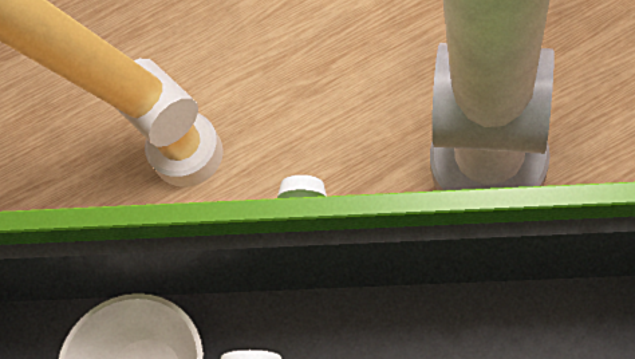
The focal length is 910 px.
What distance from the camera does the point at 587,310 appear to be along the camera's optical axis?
513 millimetres

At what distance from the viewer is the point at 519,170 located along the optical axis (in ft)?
2.908

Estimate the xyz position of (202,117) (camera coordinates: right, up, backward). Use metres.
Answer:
(-0.118, 0.064, -0.967)

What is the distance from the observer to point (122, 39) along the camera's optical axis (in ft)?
3.478

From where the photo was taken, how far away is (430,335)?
0.521m

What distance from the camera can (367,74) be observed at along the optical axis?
3.267 ft

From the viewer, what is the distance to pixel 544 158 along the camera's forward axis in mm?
887

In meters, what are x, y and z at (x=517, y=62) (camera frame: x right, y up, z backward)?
(0.137, 0.081, -0.622)

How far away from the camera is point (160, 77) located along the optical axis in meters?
0.867

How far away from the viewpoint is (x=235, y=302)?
1.799ft

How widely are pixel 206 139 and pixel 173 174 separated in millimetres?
49

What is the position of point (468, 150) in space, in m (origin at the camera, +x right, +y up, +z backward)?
(0.139, 0.027, -0.837)

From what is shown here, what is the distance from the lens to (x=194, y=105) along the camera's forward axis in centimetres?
87.5
